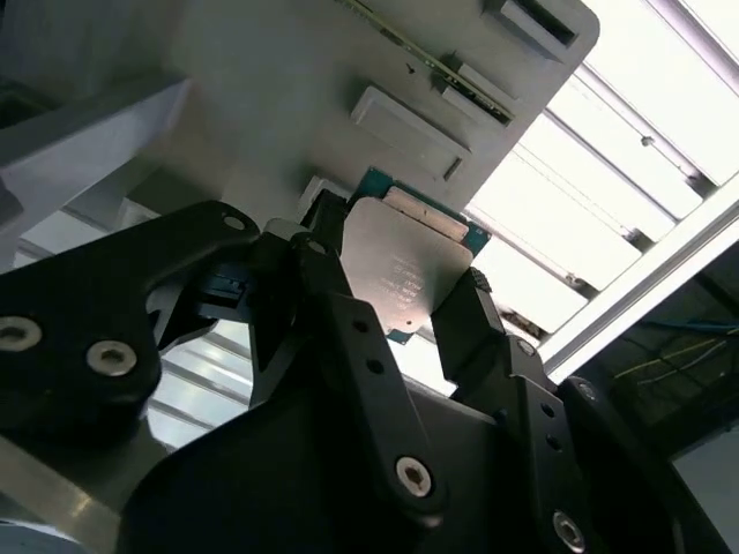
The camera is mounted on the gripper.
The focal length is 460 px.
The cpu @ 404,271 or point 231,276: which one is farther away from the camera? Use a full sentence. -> Looking at the cpu @ 404,271 and point 231,276, the one further back is the cpu @ 404,271.
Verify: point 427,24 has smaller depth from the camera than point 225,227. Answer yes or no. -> no
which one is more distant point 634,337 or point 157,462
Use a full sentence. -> Ranking point 634,337 and point 157,462 by depth, the farther comes out as point 634,337.
